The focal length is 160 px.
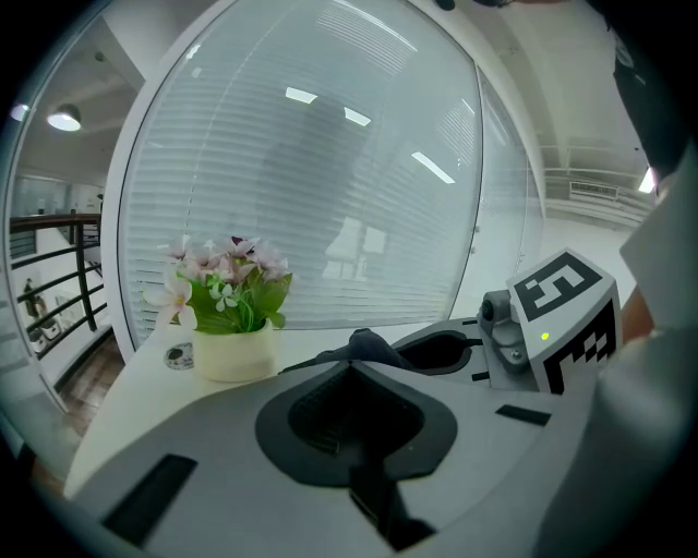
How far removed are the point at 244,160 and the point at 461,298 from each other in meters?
0.89

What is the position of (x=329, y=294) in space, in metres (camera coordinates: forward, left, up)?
(0.407, 0.049, -0.036)

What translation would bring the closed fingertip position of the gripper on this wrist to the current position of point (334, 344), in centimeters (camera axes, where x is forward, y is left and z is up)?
(23.6, 4.2, -8.8)

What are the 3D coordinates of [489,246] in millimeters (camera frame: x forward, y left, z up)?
(685, -710, 172)

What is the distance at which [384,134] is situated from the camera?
13.45 inches

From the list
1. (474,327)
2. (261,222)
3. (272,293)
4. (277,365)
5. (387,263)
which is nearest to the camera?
(474,327)

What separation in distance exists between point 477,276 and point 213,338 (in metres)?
0.96

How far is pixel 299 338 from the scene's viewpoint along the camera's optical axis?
1.126 feet

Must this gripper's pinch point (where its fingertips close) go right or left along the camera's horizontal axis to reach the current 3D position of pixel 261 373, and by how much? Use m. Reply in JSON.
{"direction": "left", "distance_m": 0.136}

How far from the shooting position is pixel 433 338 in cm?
15.1

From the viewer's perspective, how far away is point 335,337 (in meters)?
0.37

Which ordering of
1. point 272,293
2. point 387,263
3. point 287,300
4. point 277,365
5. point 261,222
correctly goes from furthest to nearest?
1. point 387,263
2. point 287,300
3. point 261,222
4. point 277,365
5. point 272,293

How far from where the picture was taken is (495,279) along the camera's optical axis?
77.6cm

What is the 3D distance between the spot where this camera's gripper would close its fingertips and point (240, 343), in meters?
0.17

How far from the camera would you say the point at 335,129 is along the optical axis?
11.59 inches

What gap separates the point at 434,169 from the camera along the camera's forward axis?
0.44 meters

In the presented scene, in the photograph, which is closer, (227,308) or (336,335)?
(227,308)

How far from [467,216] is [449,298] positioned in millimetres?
353

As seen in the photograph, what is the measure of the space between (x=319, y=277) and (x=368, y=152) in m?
0.33

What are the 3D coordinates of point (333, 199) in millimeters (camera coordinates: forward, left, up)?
(344, 37, 179)

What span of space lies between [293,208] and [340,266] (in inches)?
6.68

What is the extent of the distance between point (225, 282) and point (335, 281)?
0.26 metres

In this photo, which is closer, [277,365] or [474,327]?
[474,327]

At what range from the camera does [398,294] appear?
50.8 centimetres

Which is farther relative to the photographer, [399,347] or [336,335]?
[336,335]

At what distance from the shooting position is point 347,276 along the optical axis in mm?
413

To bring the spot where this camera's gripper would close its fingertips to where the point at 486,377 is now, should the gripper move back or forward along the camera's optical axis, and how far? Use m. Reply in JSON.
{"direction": "back", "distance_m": 0.025}
